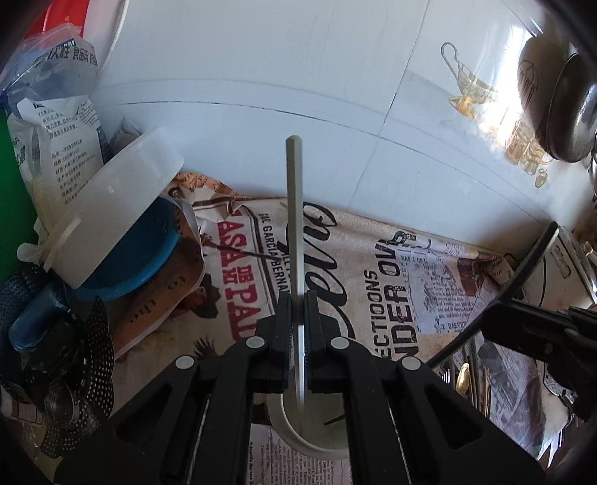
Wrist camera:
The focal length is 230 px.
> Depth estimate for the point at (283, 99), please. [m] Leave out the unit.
0.219
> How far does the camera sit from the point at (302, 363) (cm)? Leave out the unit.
11.8
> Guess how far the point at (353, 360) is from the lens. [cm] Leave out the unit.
6.8
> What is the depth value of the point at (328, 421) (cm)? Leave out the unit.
17.7
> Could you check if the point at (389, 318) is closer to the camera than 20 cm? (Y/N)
N.
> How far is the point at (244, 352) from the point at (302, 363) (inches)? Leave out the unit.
2.3
